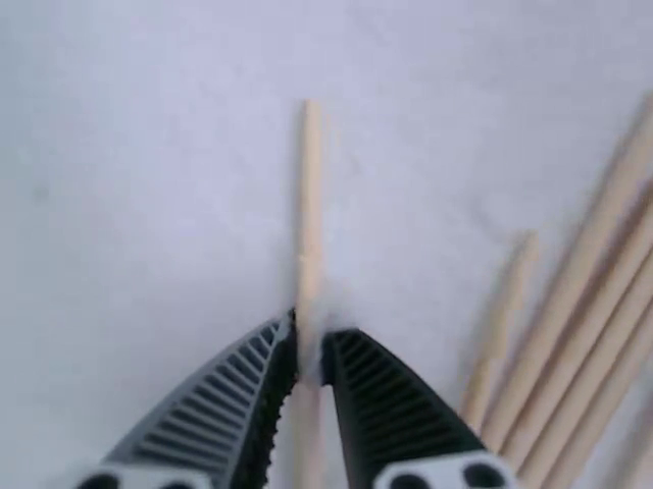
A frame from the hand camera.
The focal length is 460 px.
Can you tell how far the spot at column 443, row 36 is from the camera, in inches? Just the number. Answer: 4.7
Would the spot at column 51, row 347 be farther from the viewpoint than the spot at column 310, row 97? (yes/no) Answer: yes
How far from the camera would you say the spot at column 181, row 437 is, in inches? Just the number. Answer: 3.5
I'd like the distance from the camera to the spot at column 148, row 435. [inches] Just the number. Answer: 3.5
